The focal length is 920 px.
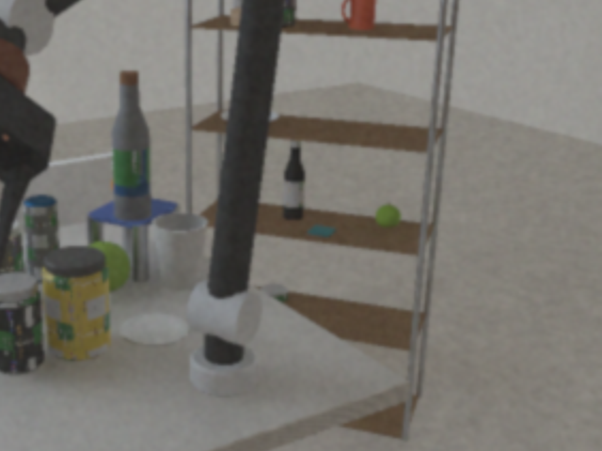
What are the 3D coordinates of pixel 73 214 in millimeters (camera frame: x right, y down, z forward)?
(-439, -21, 1729)

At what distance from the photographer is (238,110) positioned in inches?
42.29

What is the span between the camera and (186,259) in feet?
4.586

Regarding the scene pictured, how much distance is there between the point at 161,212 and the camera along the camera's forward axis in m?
1.466

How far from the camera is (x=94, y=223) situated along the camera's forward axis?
1442 millimetres

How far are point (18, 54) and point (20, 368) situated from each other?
1.562ft

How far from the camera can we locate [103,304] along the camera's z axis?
1186 mm

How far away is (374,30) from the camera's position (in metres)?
2.382

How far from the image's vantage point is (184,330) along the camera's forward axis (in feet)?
4.216

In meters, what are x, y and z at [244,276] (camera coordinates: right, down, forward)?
(-0.070, 0.062, 1.112)

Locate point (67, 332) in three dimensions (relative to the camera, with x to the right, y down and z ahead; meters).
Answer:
(-0.306, 0.140, 1.171)

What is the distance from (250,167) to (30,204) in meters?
0.461

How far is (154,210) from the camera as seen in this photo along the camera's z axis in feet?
4.838

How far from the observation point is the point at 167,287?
56.07 inches
